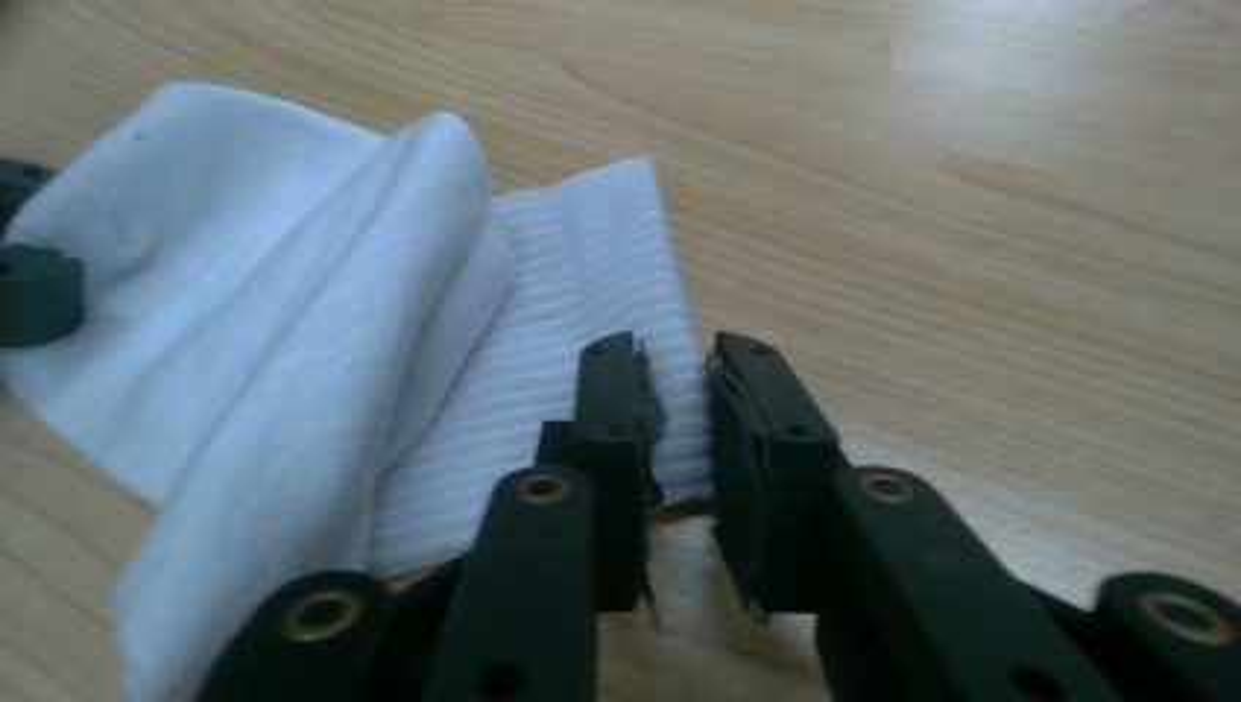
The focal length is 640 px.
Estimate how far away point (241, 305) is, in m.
0.113
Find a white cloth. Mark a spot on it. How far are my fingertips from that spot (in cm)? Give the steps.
Where the fingertips would meet: pixel (669, 387), depth ≈ 11.2 cm
White cloth: pixel (311, 372), depth ≈ 8.6 cm
Ahead = object depth - fingertip depth = 8.6 - 11.2 = -2.6 cm
Right of the fingertips ≈ -5.0 cm
Down from the fingertips ≈ -0.3 cm
Distance = √(ahead² + right² + down²) = √((-2.6)² + (-5.0)² + (-0.3)²) = 5.6 cm
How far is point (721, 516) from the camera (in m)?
0.093
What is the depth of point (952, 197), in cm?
13.1
